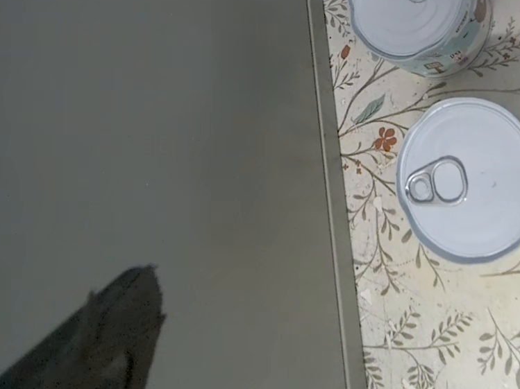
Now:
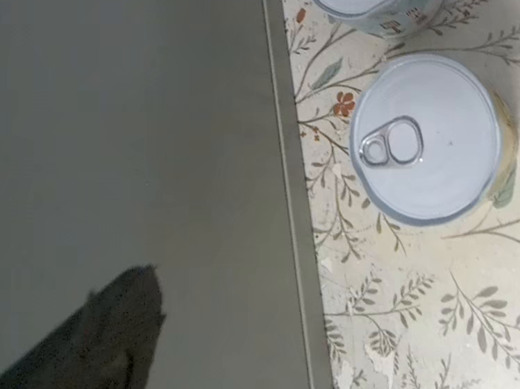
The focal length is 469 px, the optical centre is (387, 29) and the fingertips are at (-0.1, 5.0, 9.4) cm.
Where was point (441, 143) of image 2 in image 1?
[485, 184]
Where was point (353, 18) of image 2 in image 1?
[400, 59]
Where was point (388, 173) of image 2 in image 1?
[433, 210]
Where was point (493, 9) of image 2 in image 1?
out of view
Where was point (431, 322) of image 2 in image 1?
[469, 360]
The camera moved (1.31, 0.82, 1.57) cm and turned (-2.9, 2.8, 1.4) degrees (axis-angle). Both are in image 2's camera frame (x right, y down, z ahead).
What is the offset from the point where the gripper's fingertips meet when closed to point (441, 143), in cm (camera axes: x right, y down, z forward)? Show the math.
Match in image 1: (485, 184)
Lens distortion: small
With the camera's turn undone = (485, 184) rotated by (2.9, -2.8, -1.4) degrees = (463, 155)
Disparity in x = 463 - 441 = 22 px
Pixels from centre = 463 - 387 = 76 px
Depth = (focal length * move right - pixels from centre * move ahead) / disparity = (469 * 1.31 - 76 * 1.57) / 22 = (614.39 - 119.32) / 22 = 495.07 / 22 = 22.5 cm
Right of the camera ≈ 2.6 cm
Down from the camera ≈ 5.1 cm
From the fingertips = (right, down, depth) - fingertips = (2.6, 5.1, 22.5) - (-0.1, 5.0, 9.4) = (2.7, 0.1, 13.1) cm
Would the fingertips close on that exact spot? no
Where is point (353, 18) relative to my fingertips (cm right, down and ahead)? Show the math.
Match in image 1: (400, 59)
Lens distortion: small
With the camera's turn undone = (400, 59) rotated by (2.9, -2.8, -1.4) degrees = (378, 35)
Disparity in x = 378 - 353 = 25 px
Pixels from centre = 378 - 387 = -9 px
Depth = (focal length * move right - pixels from centre * move ahead) / disparity = (469 * 1.31 - (-9) * 1.57) / 25 = (614.39 - (-14.13)) / 25 = 628.52 / 25 = 25.1 cm
Right of the camera = (x - centre x) * depth / focal length = (353 - 387) * 25.1 / 469 = -1.8 cm
Down from the camera = (y - centre y) * depth / focal length = (18 - 29) * 25.1 / 469 = -0.6 cm
From the fingertips = (right, down, depth) - fingertips = (-1.8, -0.6, 25.1) - (-0.1, 5.0, 9.4) = (-1.7, -5.6, 15.7) cm
Would the fingertips close on that exact spot? no
